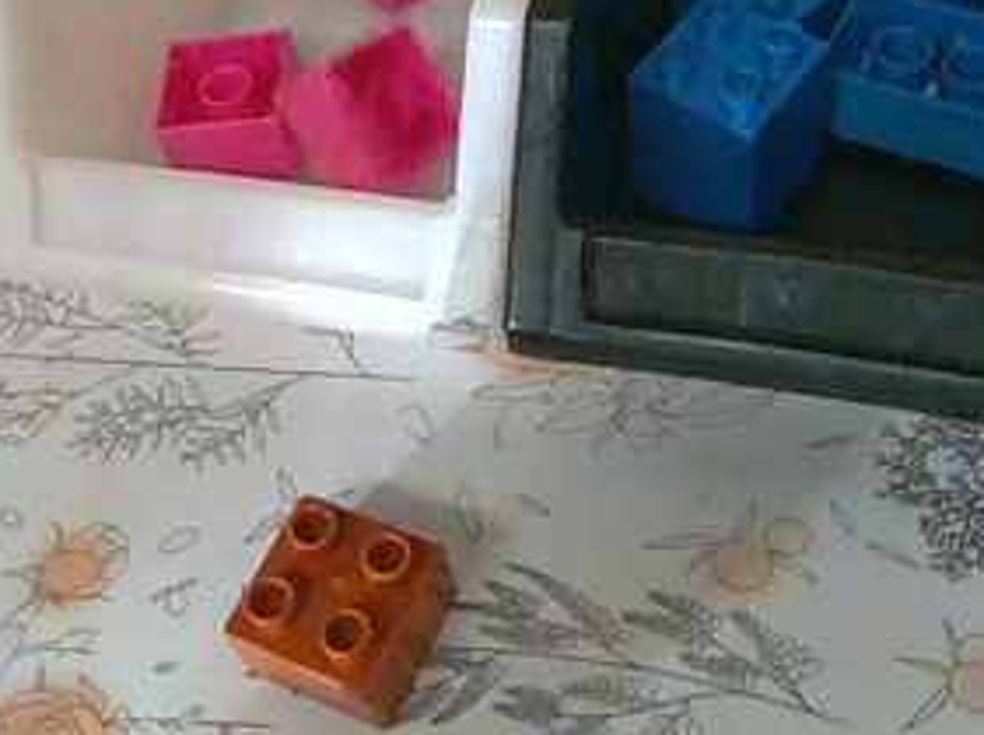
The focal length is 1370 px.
Q1. Which way should I push the studs-up brick at <733, 92> to get it closer to the orange-brown lego at <344, 603>: right or left, from the camera's view?
A1. left

Q2. After rotating this photo by 360 degrees, is the studs-up brick at <733, 92> to the right or left of the orange-brown lego at <344, 603>?
A2. right

Q3. Which of the orange-brown lego at <344, 603> or the studs-up brick at <733, 92> survives longer if the picture is cropped downward from its top?
A3. the orange-brown lego

